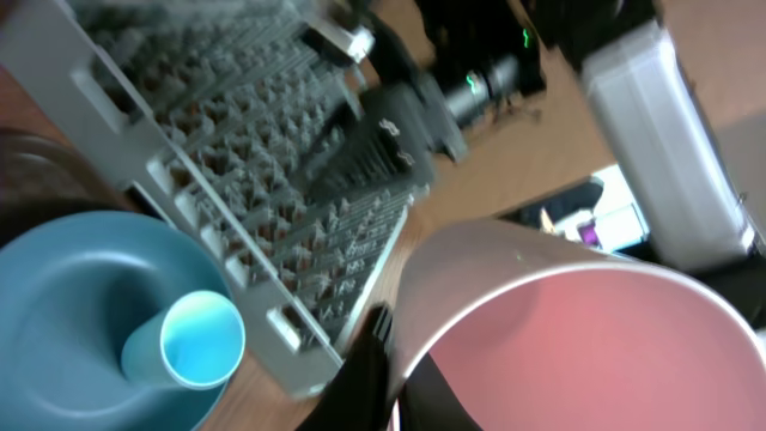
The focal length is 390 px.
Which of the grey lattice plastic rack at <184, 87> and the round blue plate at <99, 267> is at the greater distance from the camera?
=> the grey lattice plastic rack
